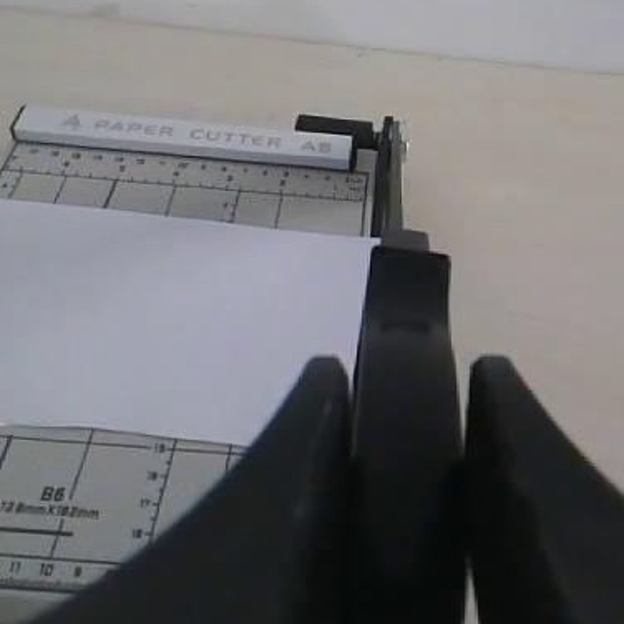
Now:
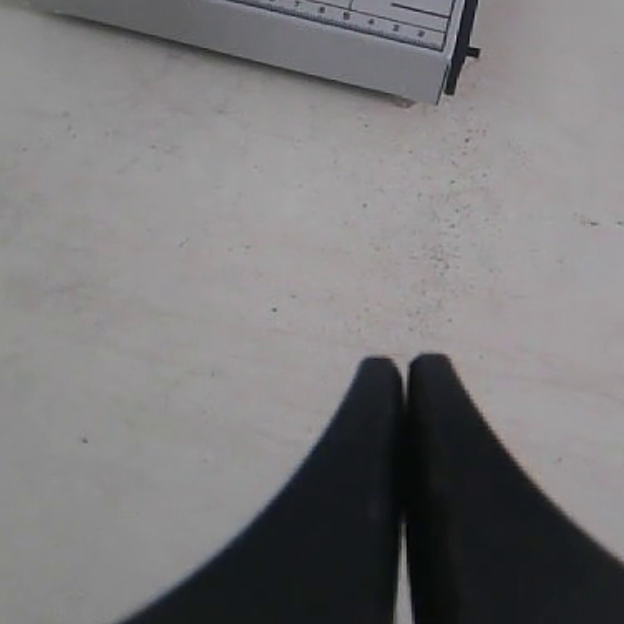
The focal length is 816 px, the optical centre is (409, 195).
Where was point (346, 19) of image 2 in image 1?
hidden
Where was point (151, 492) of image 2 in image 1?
out of view
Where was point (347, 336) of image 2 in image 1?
out of view
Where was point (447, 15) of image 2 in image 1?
hidden
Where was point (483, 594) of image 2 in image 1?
on the gripper
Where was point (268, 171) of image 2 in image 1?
out of view
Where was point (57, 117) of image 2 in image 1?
out of view
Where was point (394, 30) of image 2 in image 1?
hidden
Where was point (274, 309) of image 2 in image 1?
out of view
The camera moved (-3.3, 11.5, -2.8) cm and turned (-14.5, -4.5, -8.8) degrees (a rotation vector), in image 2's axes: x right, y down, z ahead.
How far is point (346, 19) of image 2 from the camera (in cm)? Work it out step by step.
Match in image 1: hidden, so can't triangulate
Estimated depth: about 32.3 cm
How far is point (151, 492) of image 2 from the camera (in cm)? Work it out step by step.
Match in image 1: out of view, so can't triangulate
Estimated depth: about 26.4 cm
